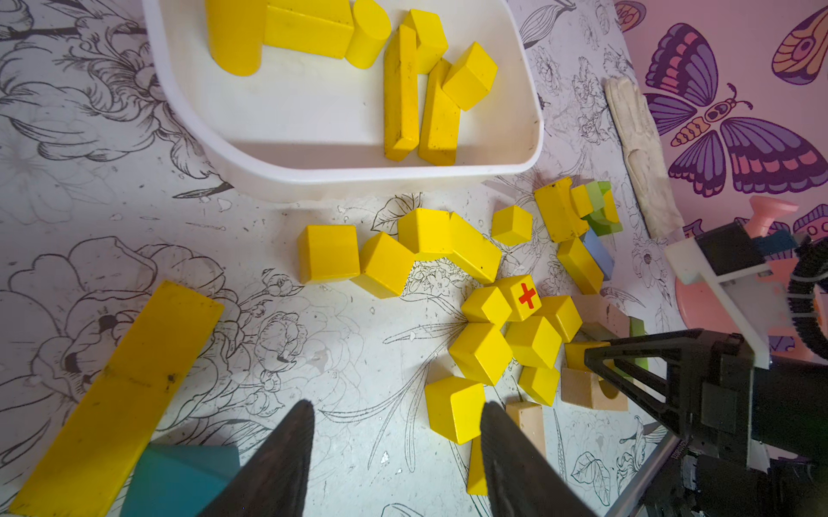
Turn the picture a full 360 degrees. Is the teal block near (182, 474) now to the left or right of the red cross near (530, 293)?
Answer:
Left.
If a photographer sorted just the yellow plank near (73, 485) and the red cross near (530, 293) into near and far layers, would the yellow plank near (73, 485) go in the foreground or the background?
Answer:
The foreground.
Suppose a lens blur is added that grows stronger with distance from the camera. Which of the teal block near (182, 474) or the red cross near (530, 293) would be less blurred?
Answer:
The teal block.
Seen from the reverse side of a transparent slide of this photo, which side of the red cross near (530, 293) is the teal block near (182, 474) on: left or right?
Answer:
Right.
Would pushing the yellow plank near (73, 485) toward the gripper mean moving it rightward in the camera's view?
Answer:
Yes.
